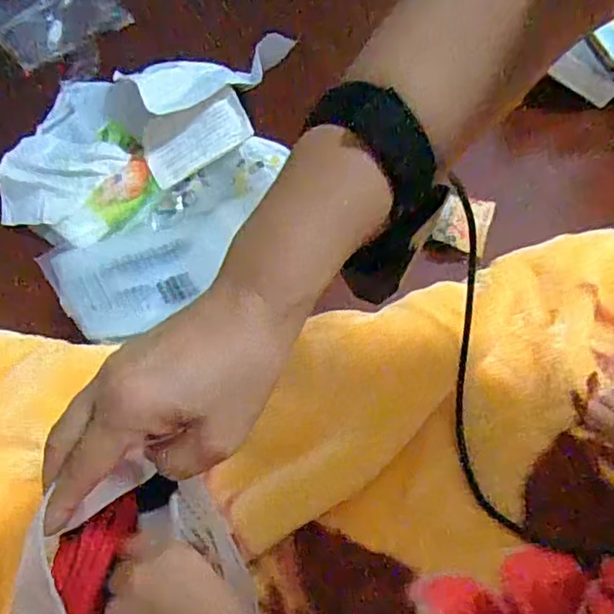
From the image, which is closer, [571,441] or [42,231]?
[571,441]

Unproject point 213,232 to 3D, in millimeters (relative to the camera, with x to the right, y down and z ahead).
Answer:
(-92, -68, 597)

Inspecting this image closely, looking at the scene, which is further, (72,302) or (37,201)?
(37,201)

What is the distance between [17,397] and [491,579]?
1.190 feet

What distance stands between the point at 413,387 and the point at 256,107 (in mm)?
351

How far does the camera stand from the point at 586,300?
529 millimetres

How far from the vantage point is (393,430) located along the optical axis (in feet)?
1.487

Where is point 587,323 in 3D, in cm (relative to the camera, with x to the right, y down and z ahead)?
(22.2, 1.7, 52.4)

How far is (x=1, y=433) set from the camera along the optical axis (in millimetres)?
433

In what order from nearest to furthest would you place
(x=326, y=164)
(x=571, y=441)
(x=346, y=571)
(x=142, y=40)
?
1. (x=326, y=164)
2. (x=346, y=571)
3. (x=571, y=441)
4. (x=142, y=40)

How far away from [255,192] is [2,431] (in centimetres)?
32.4

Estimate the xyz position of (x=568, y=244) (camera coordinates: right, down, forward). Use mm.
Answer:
(220, -49, 568)

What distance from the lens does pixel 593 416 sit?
50.0 centimetres

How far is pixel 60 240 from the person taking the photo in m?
0.606

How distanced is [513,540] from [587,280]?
9.12 inches

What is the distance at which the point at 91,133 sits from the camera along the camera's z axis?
25.19 inches

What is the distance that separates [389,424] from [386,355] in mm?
58

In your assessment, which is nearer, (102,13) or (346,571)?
(346,571)

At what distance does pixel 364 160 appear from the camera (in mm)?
274

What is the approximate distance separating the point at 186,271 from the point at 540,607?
0.392 meters

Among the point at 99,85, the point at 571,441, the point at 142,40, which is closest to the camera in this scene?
the point at 571,441

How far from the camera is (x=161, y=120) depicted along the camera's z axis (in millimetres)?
619

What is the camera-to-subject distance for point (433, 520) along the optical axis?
42.5 cm
